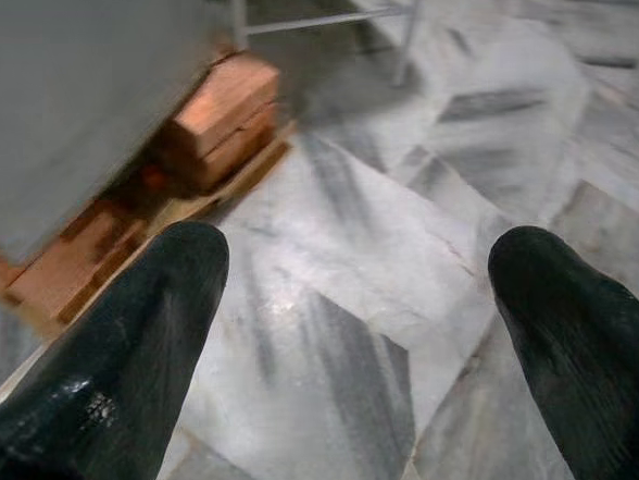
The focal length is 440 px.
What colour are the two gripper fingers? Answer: Very dark green, nearly black
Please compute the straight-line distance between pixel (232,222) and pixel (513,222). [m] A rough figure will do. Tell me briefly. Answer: The straight-line distance between pixel (232,222) and pixel (513,222) is 0.59 m.
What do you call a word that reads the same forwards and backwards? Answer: It is called a palindrome.
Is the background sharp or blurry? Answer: Somewhat blurry
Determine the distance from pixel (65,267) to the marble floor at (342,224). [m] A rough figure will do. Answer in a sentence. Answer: In the real scene, pixel (65,267) and the marble floor at (342,224) are separated by 0.48 m, point to point.
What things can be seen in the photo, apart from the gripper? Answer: Stone floor, bricks, grey panel, metal legs
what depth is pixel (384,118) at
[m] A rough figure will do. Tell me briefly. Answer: The camera sees pixel (384,118) at a depth of 1.00 m.
